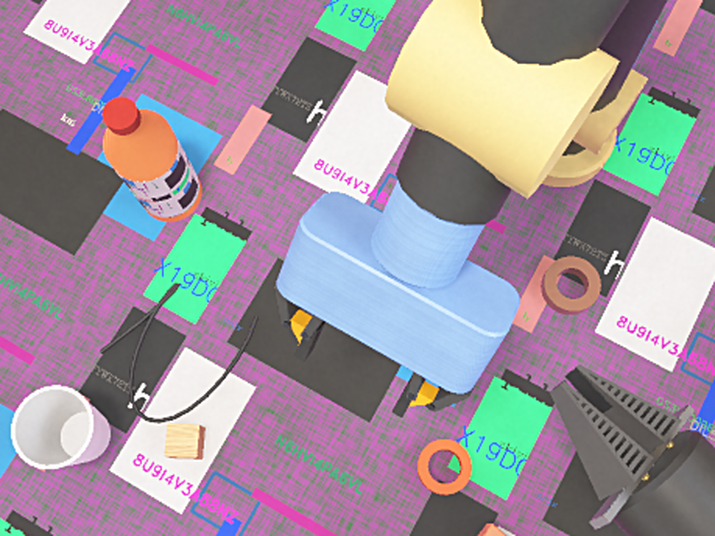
The camera sees the cup @ x=58, y=429 at a depth of 0.87 meters.
The spot at x=536, y=208 appears at a camera distance of 0.93 meters.
The distance from the camera to the spot at x=91, y=455 comes out to 0.84 meters.
